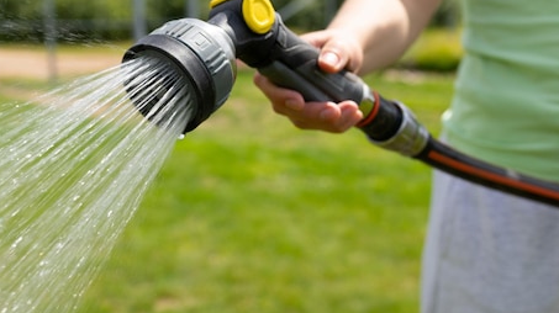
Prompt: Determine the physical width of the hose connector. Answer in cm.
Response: 3.7

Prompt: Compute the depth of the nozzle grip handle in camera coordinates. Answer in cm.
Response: 73.0

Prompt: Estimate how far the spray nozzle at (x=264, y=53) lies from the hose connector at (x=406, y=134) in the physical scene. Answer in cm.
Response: 17.5

